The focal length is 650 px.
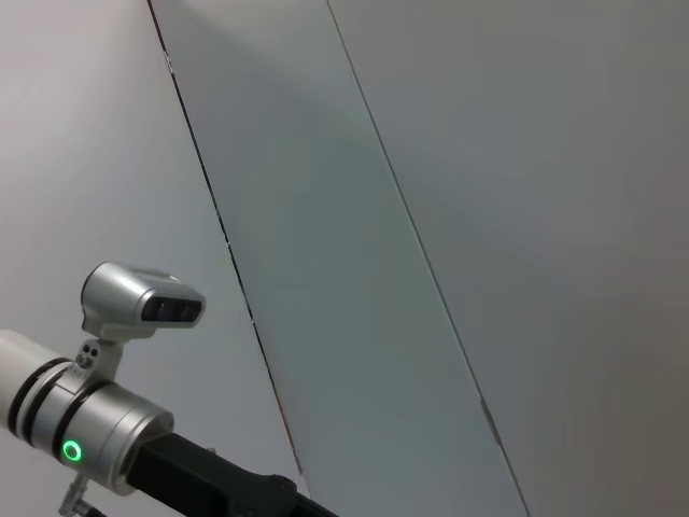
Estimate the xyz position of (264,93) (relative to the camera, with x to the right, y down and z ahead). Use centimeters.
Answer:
(-12.4, -23.7, 92.6)

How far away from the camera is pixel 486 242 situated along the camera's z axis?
65.0cm

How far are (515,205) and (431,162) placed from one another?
4.59 inches

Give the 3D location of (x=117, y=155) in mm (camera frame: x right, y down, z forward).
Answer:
(-354, -158, 993)

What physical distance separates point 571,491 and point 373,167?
402 mm

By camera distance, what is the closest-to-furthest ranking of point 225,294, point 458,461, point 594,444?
point 594,444 → point 458,461 → point 225,294

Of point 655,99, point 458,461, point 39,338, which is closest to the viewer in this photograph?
point 655,99

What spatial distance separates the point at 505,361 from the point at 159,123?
0.70m

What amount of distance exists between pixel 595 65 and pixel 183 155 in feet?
2.32

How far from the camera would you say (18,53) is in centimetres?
96.0

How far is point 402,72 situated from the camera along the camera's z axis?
2.338ft

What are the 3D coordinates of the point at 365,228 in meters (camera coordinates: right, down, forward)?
(0.017, -0.038, 0.790)

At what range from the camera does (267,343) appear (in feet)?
3.29

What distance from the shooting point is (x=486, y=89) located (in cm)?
63.0

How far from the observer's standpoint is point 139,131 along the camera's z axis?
1033 millimetres

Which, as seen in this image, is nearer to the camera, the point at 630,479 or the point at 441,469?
the point at 630,479

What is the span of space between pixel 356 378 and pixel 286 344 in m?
0.16

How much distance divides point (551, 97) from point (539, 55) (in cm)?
3.9

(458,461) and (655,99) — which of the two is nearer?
(655,99)

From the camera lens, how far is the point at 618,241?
545 mm

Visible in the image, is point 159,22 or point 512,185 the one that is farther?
point 159,22

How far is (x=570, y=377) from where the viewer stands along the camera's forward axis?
0.60 meters

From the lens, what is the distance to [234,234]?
104.1cm
